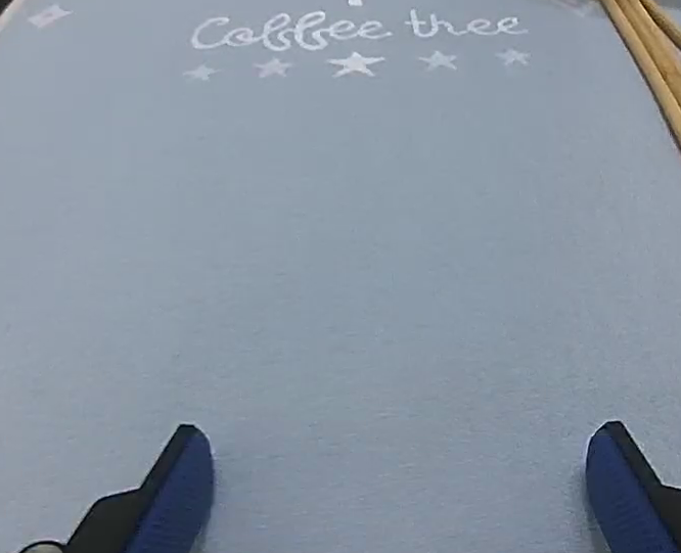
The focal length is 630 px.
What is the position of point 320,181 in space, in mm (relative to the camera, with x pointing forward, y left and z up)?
(177, 6, 27)

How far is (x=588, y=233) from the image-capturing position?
0.161 metres

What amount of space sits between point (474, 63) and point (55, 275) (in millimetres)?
158

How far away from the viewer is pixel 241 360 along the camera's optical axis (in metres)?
0.142

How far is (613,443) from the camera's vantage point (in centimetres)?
10.4

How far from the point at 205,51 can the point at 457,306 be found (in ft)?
0.474

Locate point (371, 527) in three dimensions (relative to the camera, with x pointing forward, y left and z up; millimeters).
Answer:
(116, -5, -49)

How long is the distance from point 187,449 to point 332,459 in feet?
0.102

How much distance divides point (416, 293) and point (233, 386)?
0.161 feet

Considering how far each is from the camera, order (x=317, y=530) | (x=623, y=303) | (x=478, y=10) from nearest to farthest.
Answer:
1. (x=317, y=530)
2. (x=623, y=303)
3. (x=478, y=10)

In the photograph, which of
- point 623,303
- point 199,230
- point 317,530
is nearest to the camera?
point 317,530

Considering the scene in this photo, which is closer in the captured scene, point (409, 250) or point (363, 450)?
point (363, 450)

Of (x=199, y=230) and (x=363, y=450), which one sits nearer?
(x=363, y=450)

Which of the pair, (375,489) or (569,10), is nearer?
(375,489)

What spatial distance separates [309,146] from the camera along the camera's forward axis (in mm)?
187

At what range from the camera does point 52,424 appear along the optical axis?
0.434 feet

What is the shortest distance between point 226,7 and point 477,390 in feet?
0.648

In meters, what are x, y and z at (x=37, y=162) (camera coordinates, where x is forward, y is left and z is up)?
(0.190, 0.102, 0.037)

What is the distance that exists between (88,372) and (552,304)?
4.49 inches

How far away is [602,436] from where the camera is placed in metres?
0.110

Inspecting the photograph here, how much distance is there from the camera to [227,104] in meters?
0.203

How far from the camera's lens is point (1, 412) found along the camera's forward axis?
0.440ft

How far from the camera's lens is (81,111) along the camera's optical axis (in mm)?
207
